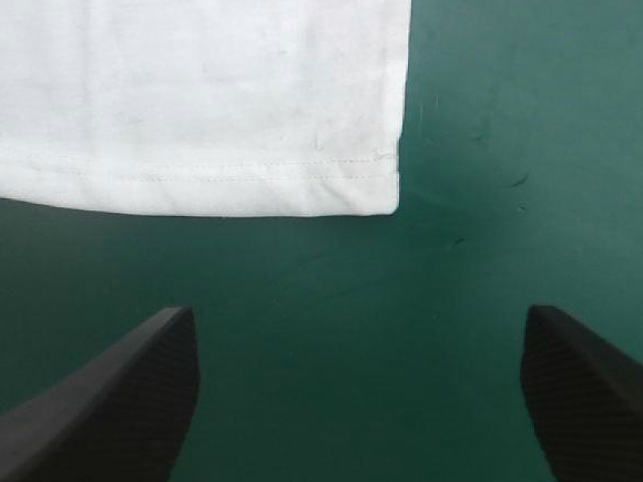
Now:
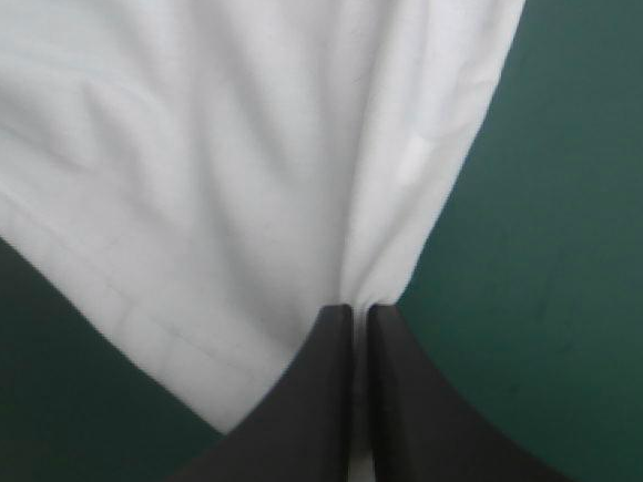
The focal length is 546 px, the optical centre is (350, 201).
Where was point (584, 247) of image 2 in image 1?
[543, 38]
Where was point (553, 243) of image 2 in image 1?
[501, 37]
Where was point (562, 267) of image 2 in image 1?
[515, 69]
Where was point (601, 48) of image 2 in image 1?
out of view
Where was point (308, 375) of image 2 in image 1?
on the gripper
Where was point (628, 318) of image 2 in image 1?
[607, 130]
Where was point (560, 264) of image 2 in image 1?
[511, 65]
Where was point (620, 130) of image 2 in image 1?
out of view
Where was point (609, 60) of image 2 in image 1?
out of view
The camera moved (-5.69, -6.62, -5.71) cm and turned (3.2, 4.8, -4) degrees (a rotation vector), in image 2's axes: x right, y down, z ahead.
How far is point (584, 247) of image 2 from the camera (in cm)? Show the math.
In image 1: (543, 38)
Lens distortion: small
Corrected for the turn = (543, 38) rotated by (-3.2, -4.8, 4) degrees = (500, 86)
Disparity in y = 86 - 247 = -161 px
Pixels from centre = 86 - 201 = -115 px
Depth = (focal length * move down - pixels from centre * move ahead) / disparity = (546 * (-6.62) - (-115) * (-5.71)) / (-161) = (-3614.52 - 656.65) / (-161) = -4271.17 / (-161) = 26.5 cm
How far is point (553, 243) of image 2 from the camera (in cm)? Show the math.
In image 1: (501, 37)
Lens distortion: small
Corrected for the turn = (501, 37) rotated by (-3.2, -4.8, 4) degrees = (461, 82)
Disparity in y = 82 - 243 = -161 px
Pixels from centre = 82 - 201 = -119 px
Depth = (focal length * move down - pixels from centre * move ahead) / disparity = (546 * (-6.62) - (-119) * (-5.71)) / (-161) = (-3614.52 - 679.49) / (-161) = -4294.01 / (-161) = 26.7 cm
